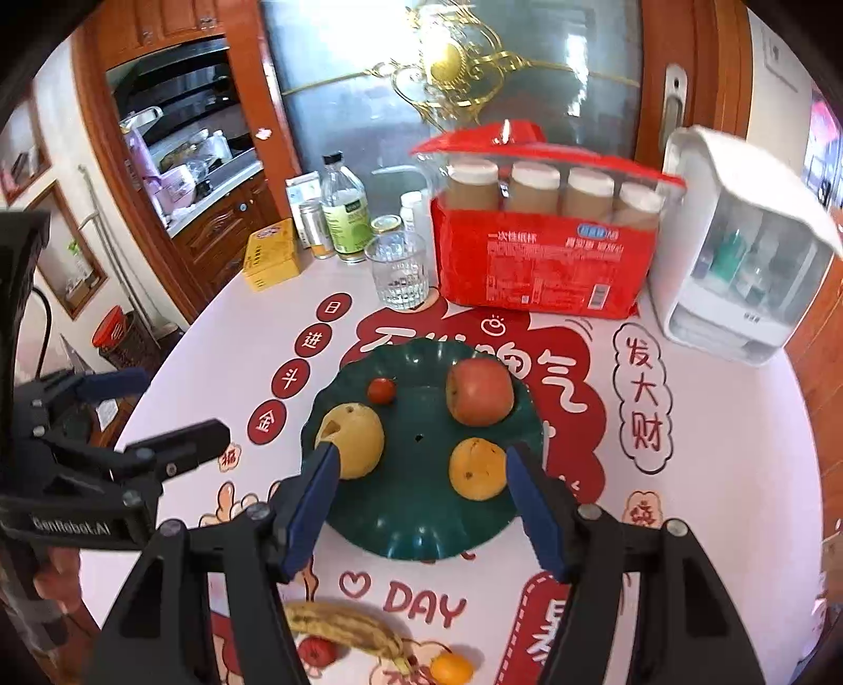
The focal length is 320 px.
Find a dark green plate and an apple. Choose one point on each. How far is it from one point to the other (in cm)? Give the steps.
Dark green plate: pixel (405, 510), depth ≈ 27.7 cm
Apple: pixel (478, 386), depth ≈ 29.2 cm
Gap in the image plane ≈ 13.3 cm
Depth gap = 29.2 - 27.7 = 1.5 cm
Total distance = sqrt(gap in the image plane^2 + depth gap^2) = sqrt(13.3^2 + 1.5^2) = 13.4 cm
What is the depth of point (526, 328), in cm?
40.6
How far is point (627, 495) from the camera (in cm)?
25.8
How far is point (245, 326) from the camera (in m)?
0.474
